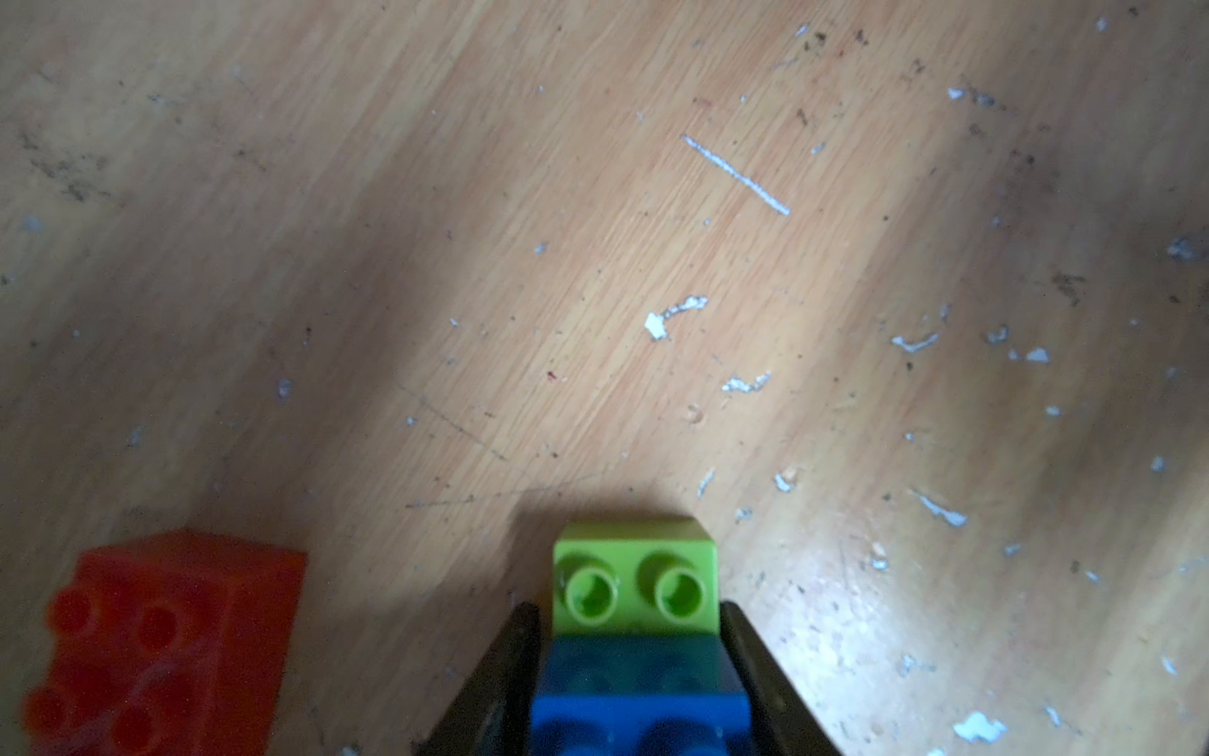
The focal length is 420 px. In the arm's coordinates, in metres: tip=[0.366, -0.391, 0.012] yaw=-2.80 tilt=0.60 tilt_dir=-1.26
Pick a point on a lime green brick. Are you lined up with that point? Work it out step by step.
Lime green brick: pixel (635, 583)
Going straight down, the gripper lands at: (618, 621)
Offset right in the picture ≈ 0.003 m
Offset up in the picture ≈ 0.014 m
Picture right, in the arm's axes = (cos(yaw), sin(yaw)) = (cos(-2.80), sin(-2.80)) = (-0.942, -0.335)
Picture up, in the arm's axes = (-sin(yaw), cos(yaw)) = (0.335, -0.942)
Move = offset right × picture right + offset up × picture up = 0.003 × (-0.942, -0.335) + 0.014 × (0.335, -0.942) = (0.002, -0.014) m
Goal = tip + move = (0.366, -0.391) + (0.002, -0.014) = (0.368, -0.405) m
Length of the move = √(0.002² + (-0.014)²) = 0.014 m
Lined up (within 0.02 m)? 0.014 < 0.02, so yes
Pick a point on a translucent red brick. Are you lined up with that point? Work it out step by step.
Translucent red brick: pixel (164, 647)
Going straight down, the gripper lands at: (618, 621)
Offset right in the picture ≈ -0.082 m
Offset up in the picture ≈ 0.004 m
Picture right, in the arm's axes = (cos(yaw), sin(yaw)) = (cos(-2.80), sin(-2.80)) = (-0.942, -0.335)
Picture up, in the arm's axes = (-sin(yaw), cos(yaw)) = (0.335, -0.942)
Move = offset right × picture right + offset up × picture up = -0.082 × (-0.942, -0.335) + 0.004 × (0.335, -0.942) = (0.079, 0.024) m
Goal = tip + move = (0.366, -0.391) + (0.079, 0.024) = (0.445, -0.367) m
Length of the move = √(0.079² + 0.024²) = 0.083 m
Lined up (within 0.02 m)? 0.083 ≥ 0.02, so no
